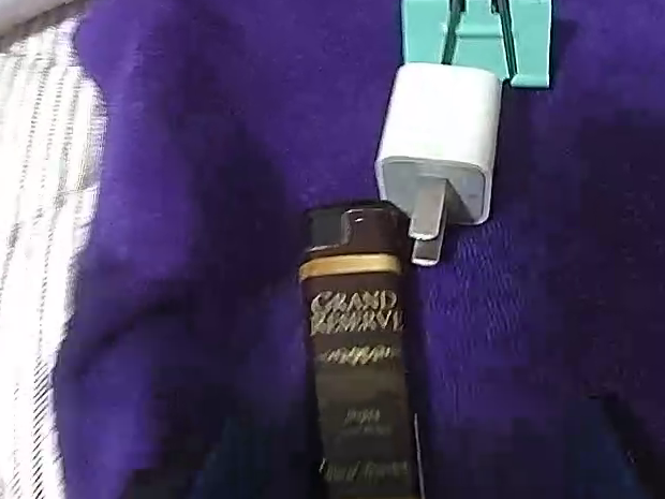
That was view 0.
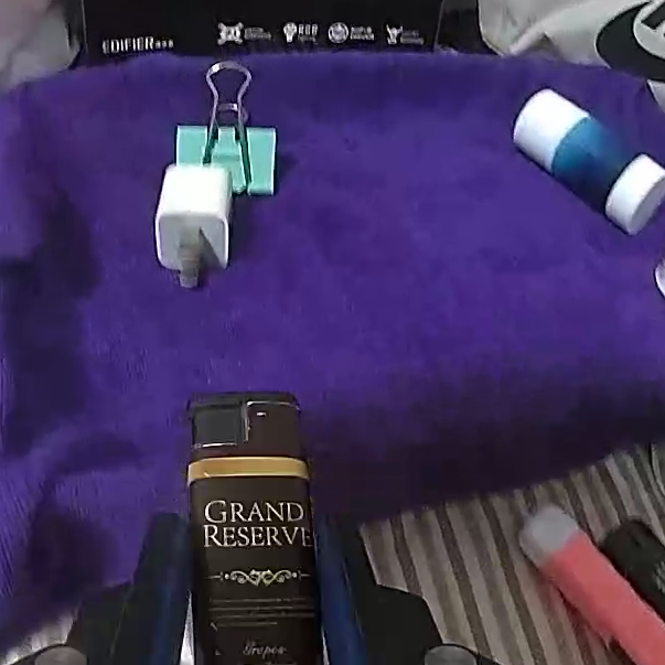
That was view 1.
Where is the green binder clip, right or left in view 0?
right

